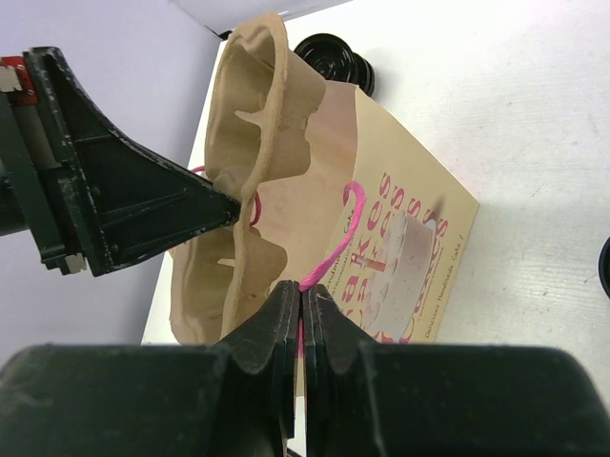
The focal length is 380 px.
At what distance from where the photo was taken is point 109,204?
180mm

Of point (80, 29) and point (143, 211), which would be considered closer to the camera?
point (143, 211)

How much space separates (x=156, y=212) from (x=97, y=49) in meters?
0.667

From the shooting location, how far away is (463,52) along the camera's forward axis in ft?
1.585

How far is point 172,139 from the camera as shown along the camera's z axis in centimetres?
82.6

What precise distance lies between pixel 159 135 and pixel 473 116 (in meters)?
0.624

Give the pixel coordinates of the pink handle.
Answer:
(355, 217)

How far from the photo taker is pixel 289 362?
3.06 inches

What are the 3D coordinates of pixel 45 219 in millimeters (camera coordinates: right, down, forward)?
(-112, -3, 161)

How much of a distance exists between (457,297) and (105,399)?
1.436 ft

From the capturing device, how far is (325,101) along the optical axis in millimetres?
227

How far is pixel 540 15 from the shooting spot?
1.426 ft

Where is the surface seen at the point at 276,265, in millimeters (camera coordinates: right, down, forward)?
(-16, 23, 230)

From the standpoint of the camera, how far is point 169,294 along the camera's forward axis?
0.755 m

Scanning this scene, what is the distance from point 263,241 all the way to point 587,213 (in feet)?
1.097

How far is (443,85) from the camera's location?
0.490 meters

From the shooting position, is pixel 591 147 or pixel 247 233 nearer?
pixel 247 233

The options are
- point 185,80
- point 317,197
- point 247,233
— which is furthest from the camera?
point 185,80
